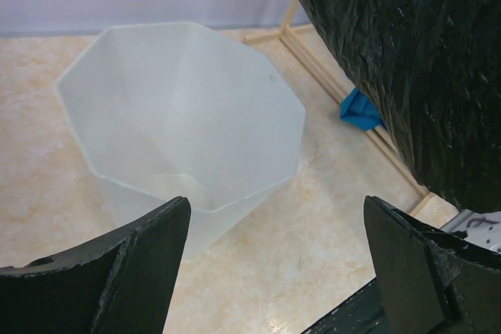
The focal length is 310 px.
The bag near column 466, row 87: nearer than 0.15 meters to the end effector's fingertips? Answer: Yes.
